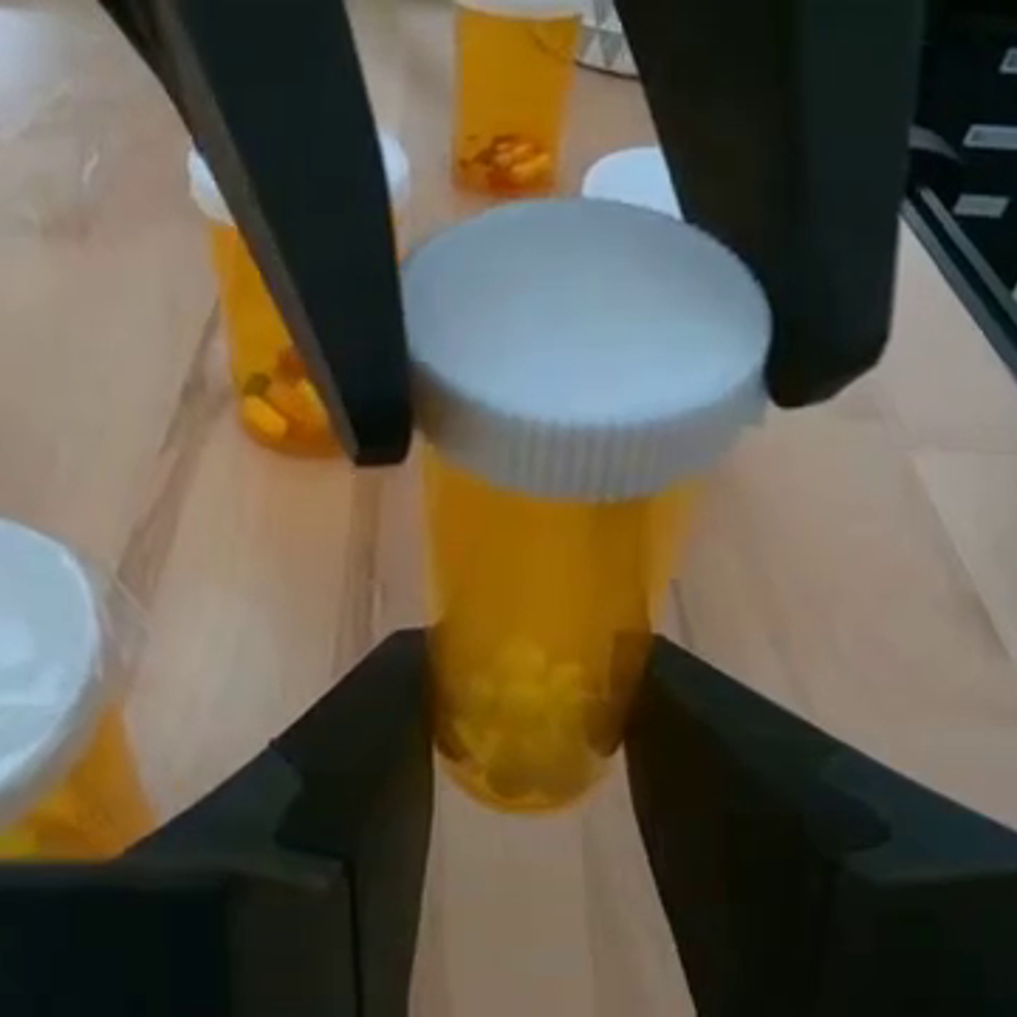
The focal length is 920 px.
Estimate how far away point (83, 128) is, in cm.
34.2
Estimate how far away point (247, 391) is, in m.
0.217
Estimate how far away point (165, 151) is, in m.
0.332
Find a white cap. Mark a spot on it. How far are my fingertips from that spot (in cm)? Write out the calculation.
Where the fingertips would meet: pixel (533, 676), depth: about 11.0 cm
White cap: pixel (589, 314), depth: about 5.8 cm
Ahead = object depth - fingertip depth = 5.8 - 11.0 = -5.2 cm
Right of the fingertips: about -0.1 cm
Down from the fingertips: about -3.2 cm
Total distance = sqrt(ahead^2 + right^2 + down^2) = sqrt((-5.2)^2 + (-0.1)^2 + (-3.2)^2) = 6.1 cm
